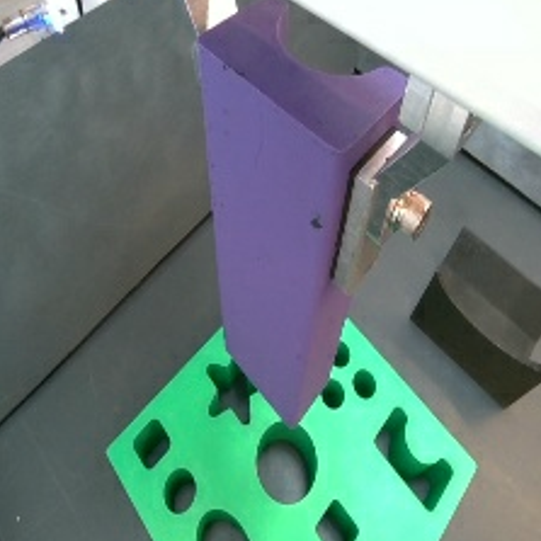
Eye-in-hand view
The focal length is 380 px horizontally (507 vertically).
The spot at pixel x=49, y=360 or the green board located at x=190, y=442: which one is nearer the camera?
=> Looks like the green board located at x=190, y=442.
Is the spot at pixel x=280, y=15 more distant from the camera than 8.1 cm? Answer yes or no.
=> Yes
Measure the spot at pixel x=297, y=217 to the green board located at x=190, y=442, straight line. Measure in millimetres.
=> It comes to 242 mm.
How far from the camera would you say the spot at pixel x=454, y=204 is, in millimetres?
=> 516 mm or so.
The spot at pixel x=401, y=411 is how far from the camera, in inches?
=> 13.6 in.
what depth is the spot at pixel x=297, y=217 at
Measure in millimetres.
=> Roughly 129 mm from the viewpoint.
